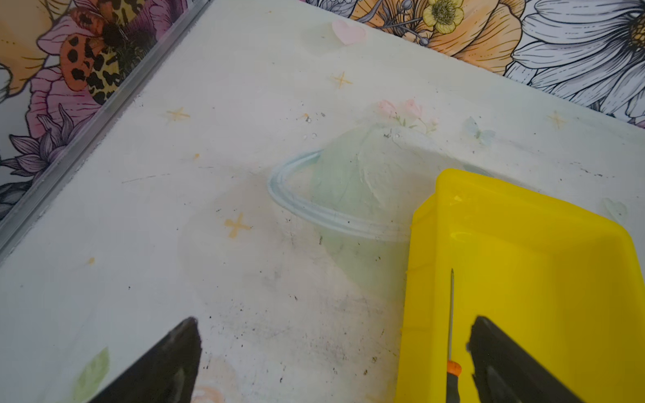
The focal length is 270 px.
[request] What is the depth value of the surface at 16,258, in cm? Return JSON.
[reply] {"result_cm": 23.3}
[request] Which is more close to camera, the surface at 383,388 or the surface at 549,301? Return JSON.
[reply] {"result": "surface at 383,388"}
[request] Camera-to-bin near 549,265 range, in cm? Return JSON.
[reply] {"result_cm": 28.3}
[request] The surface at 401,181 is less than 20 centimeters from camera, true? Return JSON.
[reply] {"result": false}
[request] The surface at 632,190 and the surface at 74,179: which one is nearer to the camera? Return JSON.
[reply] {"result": "surface at 74,179"}
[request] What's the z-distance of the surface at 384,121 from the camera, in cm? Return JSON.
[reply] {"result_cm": 33.8}
